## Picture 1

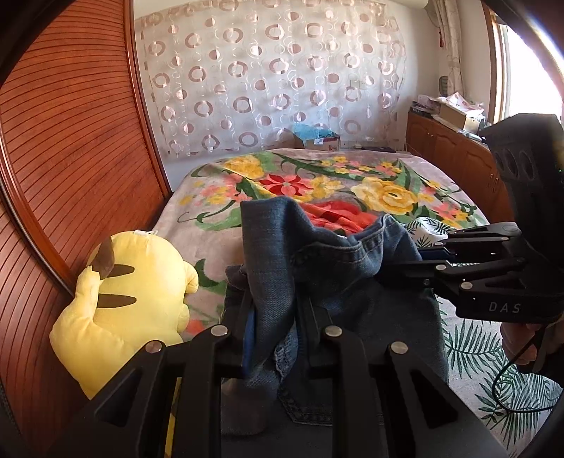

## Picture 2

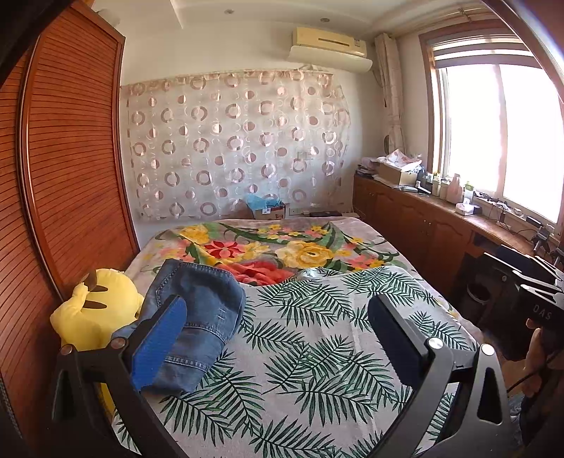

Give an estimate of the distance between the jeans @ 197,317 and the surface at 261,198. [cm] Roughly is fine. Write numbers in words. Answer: one hundred eighty-five centimetres
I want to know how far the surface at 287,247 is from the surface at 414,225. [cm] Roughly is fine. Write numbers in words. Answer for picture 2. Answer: one hundred nine centimetres
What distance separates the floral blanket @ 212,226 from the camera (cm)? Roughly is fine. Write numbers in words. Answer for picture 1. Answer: sixty-five centimetres
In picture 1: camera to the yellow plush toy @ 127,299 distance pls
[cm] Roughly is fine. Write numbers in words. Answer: thirty centimetres
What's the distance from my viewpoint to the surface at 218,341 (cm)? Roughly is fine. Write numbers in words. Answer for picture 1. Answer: seven centimetres
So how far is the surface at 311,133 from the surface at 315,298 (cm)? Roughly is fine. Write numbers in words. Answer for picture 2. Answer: one hundred ninety-three centimetres
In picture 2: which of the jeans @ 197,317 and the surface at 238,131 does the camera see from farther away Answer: the surface at 238,131
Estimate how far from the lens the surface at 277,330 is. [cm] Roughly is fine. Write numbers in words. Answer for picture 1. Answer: ten centimetres
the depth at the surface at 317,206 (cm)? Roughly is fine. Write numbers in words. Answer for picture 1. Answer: seventy-seven centimetres
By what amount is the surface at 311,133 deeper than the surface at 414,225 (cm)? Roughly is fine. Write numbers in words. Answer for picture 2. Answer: forty-eight centimetres
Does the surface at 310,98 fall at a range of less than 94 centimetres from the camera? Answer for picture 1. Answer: nope
